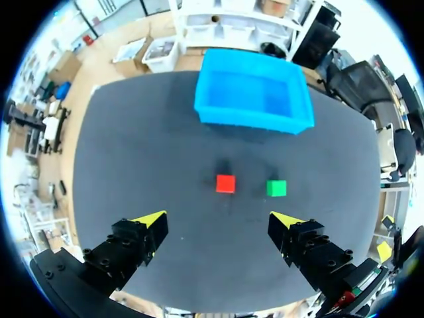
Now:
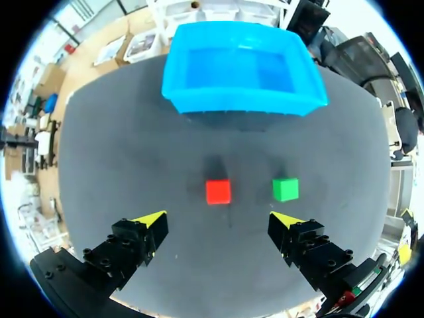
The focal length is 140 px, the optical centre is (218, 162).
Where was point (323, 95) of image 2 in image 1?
[312, 120]
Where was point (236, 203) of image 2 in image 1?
[238, 195]
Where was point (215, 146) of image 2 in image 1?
[226, 151]
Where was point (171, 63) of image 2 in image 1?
[201, 83]
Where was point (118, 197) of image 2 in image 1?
[139, 182]
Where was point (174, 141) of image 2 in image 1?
[195, 143]
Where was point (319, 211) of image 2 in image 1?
[306, 210]
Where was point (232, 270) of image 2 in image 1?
[228, 256]
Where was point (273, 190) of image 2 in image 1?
[266, 188]
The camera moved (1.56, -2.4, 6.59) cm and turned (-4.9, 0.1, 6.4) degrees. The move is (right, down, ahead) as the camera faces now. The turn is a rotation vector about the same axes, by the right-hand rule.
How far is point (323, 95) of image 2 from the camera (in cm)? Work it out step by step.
Match in image 1: (312, 120)
Lens distortion: too large to triangulate
Depth by eye ≈ 14.3 cm
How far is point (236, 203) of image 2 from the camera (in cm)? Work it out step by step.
Match in image 1: (238, 195)
Lens distortion: small
Corrected for the turn = (238, 195) rotated by (4.9, -0.1, -6.4) degrees = (240, 180)
Disparity in y = 180 − 203 = -23 px
Pixels from centre = 180 − 162 = 18 px
Depth = (focal length × move down − pixels from centre × move ahead) / disparity = (140 × (-2.4) − 18 × 6.59) / (-23) = (-336 − 118.62) / (-23) = -454.62 / (-23) = 19.8 cm
